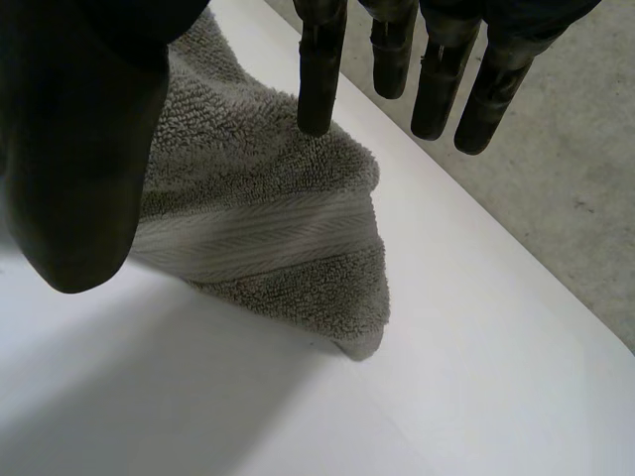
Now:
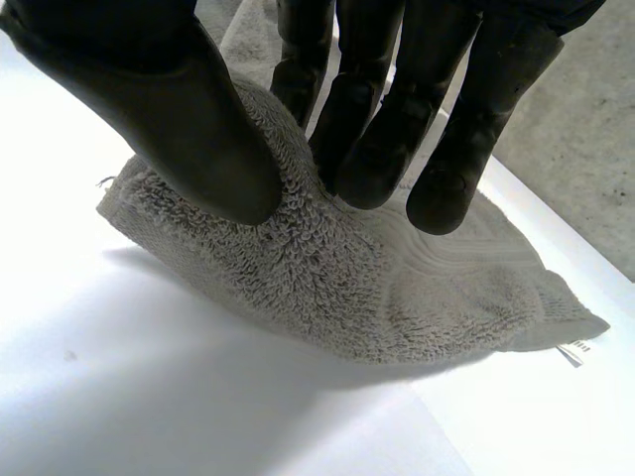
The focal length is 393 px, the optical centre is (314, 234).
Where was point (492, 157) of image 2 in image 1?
[372, 104]
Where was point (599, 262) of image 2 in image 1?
[456, 190]
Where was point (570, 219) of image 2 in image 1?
[435, 156]
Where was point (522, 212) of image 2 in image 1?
[394, 152]
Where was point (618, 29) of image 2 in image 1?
out of view
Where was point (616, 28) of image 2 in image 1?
out of view
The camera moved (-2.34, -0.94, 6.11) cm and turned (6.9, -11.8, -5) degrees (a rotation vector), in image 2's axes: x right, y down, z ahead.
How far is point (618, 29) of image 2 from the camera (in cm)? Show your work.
Match in image 1: out of view, so can't triangulate
Depth by eye: about 53.5 cm
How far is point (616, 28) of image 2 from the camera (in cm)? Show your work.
Match in image 1: out of view, so can't triangulate
Depth by eye: about 53.7 cm
